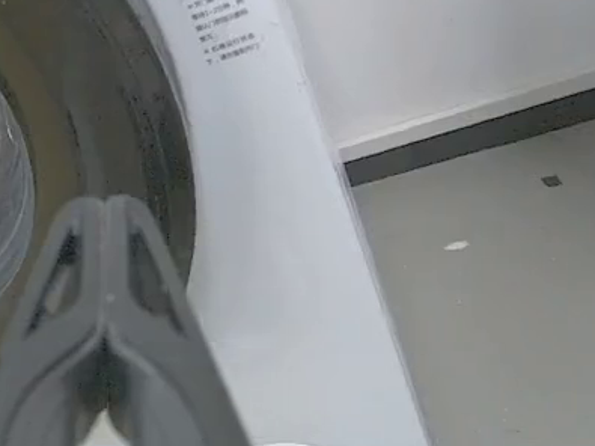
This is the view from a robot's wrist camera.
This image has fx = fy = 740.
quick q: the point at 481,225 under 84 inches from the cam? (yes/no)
Yes
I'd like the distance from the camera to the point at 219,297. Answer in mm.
497 millimeters
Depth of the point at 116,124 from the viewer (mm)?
369 millimeters
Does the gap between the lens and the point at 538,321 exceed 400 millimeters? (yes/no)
Yes
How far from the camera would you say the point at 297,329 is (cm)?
51.7 centimeters
